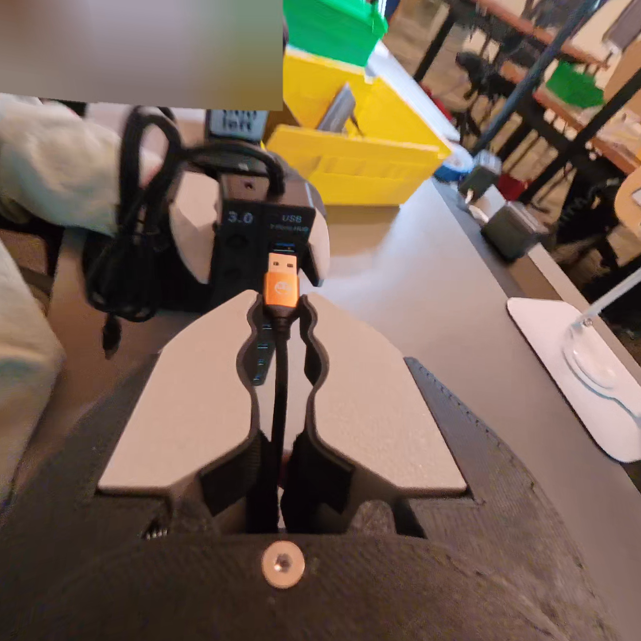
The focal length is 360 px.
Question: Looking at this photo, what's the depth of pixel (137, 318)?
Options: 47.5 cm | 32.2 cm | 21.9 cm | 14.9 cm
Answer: 21.9 cm

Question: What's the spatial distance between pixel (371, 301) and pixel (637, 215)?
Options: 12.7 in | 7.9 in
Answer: 12.7 in

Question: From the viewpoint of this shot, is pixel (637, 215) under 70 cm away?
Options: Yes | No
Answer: Yes

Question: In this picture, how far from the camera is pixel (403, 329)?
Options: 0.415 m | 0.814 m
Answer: 0.415 m

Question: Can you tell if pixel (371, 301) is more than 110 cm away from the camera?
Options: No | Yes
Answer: No

